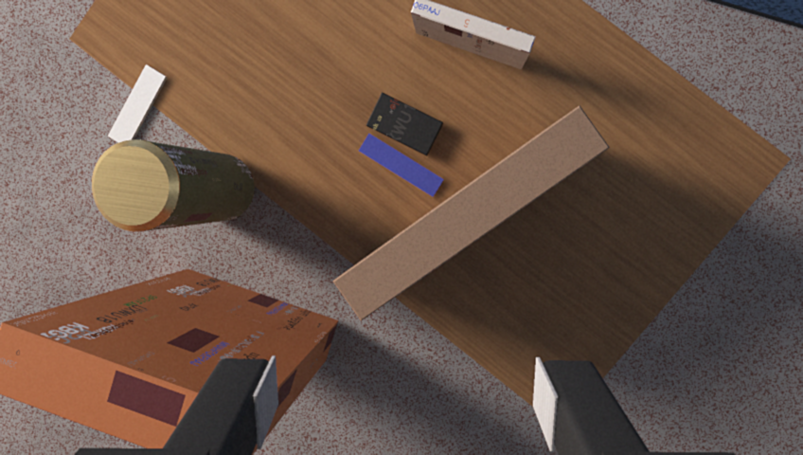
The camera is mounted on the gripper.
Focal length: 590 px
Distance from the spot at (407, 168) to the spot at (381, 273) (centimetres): 13.2
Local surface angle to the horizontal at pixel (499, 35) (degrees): 1
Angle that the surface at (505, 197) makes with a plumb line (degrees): 90
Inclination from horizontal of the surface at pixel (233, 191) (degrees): 90
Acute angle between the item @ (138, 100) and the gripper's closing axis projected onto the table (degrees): 59
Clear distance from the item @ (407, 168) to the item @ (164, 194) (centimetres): 8.6
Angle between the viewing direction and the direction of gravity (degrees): 6
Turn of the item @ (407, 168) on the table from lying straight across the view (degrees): 32
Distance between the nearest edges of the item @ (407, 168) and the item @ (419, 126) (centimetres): 0.4
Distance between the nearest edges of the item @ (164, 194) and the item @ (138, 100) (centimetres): 5.7
